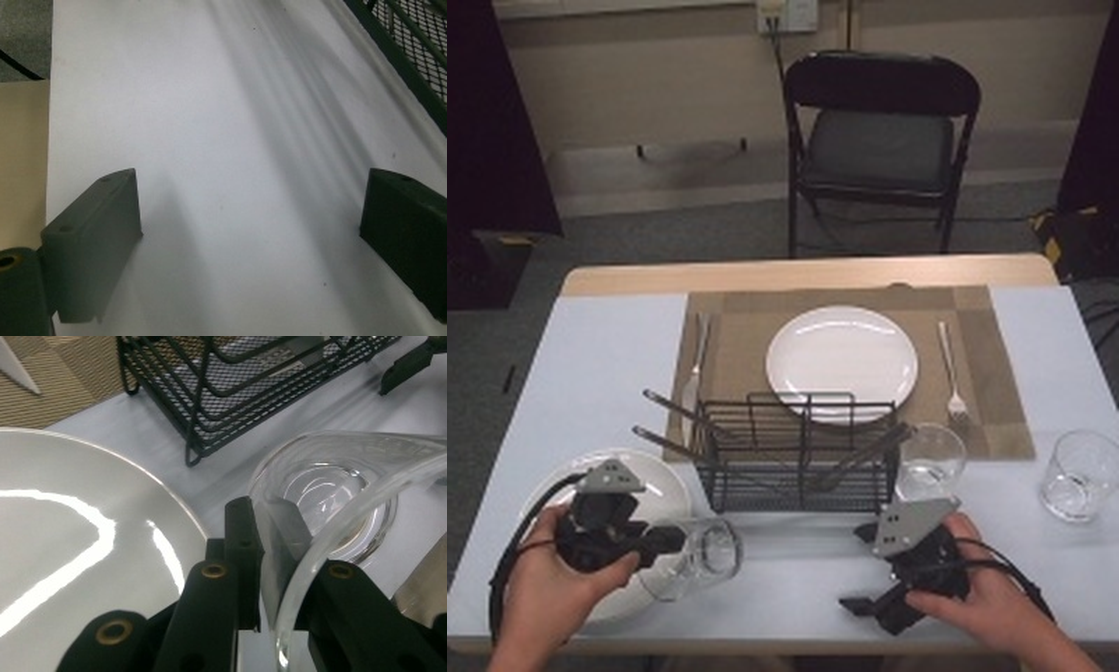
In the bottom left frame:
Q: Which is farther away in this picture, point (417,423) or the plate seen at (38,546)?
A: point (417,423)
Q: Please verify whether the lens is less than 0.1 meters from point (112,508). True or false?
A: false
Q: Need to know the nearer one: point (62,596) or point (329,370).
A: point (62,596)
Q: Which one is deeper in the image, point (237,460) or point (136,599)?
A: point (237,460)
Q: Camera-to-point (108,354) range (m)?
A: 0.20
